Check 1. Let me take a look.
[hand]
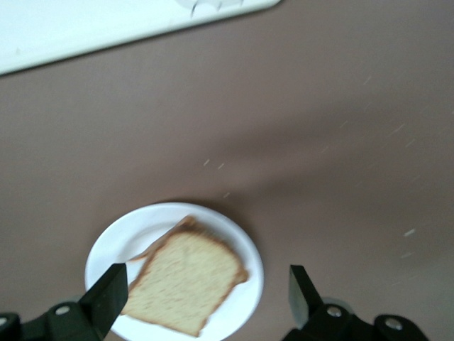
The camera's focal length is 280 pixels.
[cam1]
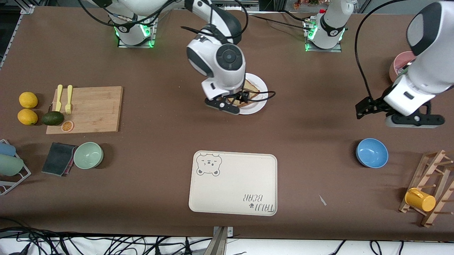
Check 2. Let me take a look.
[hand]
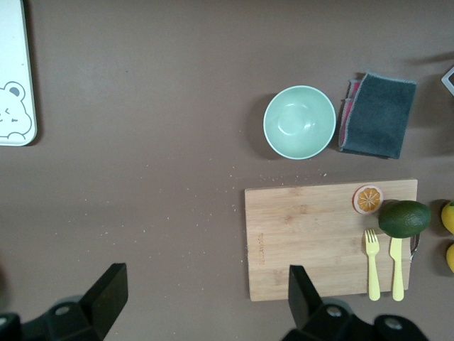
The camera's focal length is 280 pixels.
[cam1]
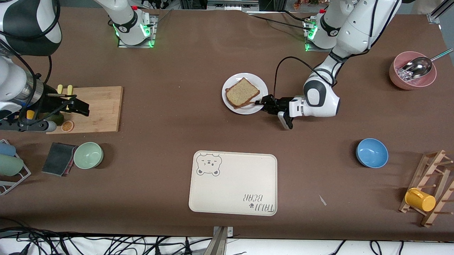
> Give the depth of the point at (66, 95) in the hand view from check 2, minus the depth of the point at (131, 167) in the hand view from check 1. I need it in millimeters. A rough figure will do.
140 mm
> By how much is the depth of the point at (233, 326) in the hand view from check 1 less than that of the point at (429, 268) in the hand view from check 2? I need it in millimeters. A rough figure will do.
188 mm
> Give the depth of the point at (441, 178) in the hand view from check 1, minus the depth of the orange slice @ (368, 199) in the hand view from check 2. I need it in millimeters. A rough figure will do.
-147 mm
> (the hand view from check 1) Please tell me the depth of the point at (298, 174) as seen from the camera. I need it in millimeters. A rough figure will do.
~356 mm
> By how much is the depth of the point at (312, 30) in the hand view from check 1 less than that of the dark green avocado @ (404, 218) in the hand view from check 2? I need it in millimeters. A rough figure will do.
158 mm
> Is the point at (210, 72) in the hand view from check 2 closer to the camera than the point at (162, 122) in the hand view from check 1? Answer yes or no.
No
